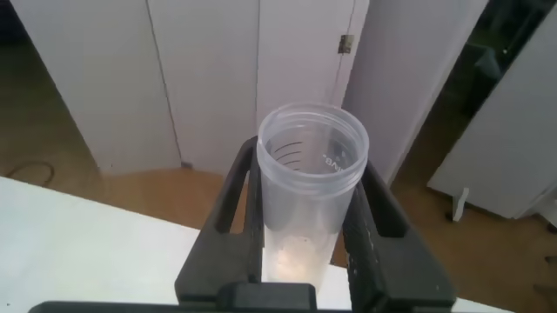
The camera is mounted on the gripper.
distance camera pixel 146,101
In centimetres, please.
Pixel 146,101 sits about 120.9 cm away.
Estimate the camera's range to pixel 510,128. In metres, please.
1.098 m or so.
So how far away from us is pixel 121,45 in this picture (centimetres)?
It's 103.1 cm away.
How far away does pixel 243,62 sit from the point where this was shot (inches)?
40.3 in.
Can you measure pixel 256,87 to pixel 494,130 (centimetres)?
Straight line: 97.5 cm.
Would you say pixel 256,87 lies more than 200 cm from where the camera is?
no
